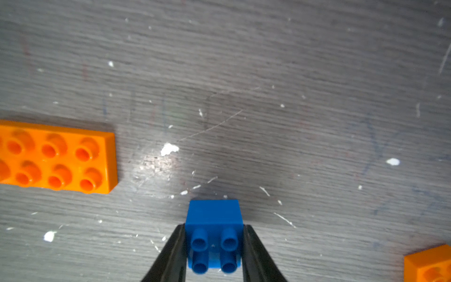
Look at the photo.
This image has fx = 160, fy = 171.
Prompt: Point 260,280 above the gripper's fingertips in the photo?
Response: no

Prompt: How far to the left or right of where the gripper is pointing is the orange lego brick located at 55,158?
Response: left 8.4 centimetres

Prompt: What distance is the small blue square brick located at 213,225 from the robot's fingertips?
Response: roughly 1.4 centimetres

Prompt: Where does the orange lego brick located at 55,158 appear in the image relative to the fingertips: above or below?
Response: above

